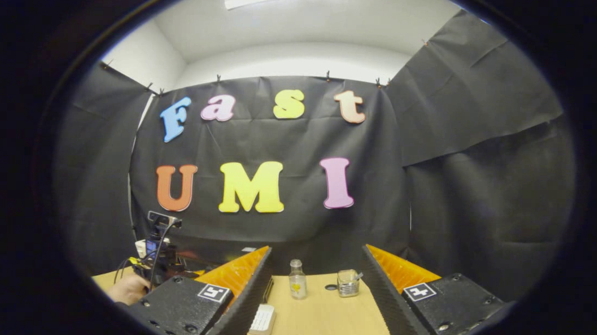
Camera-to-point column 264, row 64 range?
It's about 1267 mm away.

depth of point column 361, row 220
I'd say 850 mm.

Please determine how far apart point column 284, row 144 and point column 374, row 241 are.
It's about 783 mm.

Check: point column 448, row 168 nearer than 200 mm to camera? Reply YES or NO.
NO

distance from camera to point column 461, row 147?
About 470 mm.

the depth at point column 374, row 241?
Approximately 801 mm.

distance point column 264, row 64 and point column 361, row 220
That's roughly 1556 mm.

